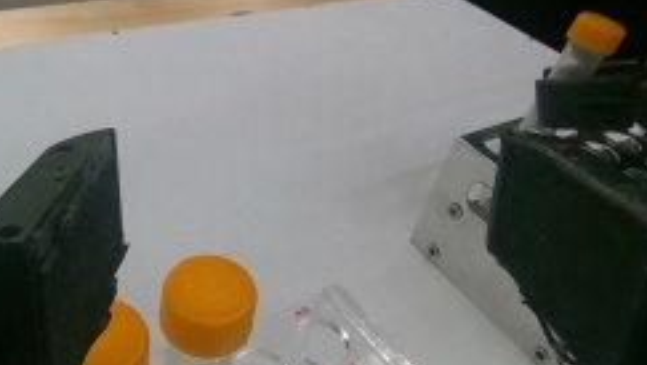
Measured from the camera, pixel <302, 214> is 32.8 cm away.
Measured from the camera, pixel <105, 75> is 38.8 cm away.
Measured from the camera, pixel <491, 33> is 59.6 cm away.
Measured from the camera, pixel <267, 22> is 50.9 cm away.
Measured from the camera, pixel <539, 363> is 28.6 cm away.
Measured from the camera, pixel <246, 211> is 31.8 cm away.
